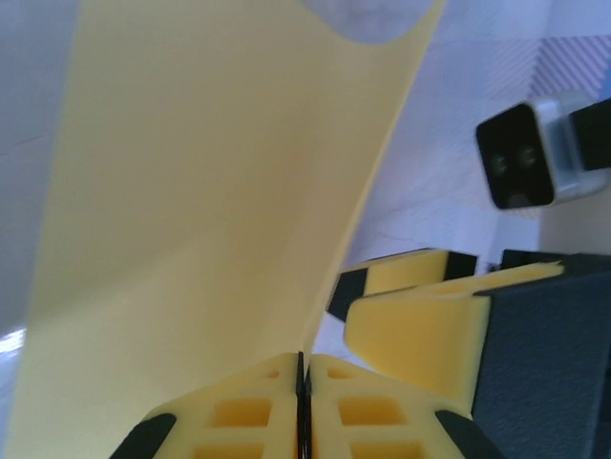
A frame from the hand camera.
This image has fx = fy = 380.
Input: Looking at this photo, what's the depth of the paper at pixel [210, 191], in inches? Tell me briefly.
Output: The paper at pixel [210, 191] lies at roughly 4.9 inches from the camera.
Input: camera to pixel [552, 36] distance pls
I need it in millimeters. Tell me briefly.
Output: Pixel [552, 36] appears at a camera distance of 507 millimeters.
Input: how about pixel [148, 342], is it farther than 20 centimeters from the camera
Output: No
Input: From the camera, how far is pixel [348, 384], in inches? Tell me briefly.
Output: Pixel [348, 384] has a depth from the camera of 2.8 inches.
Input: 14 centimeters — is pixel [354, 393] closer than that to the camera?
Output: Yes
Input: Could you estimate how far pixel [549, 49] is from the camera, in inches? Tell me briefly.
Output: Relative to the camera, pixel [549, 49] sits at a depth of 20.1 inches.
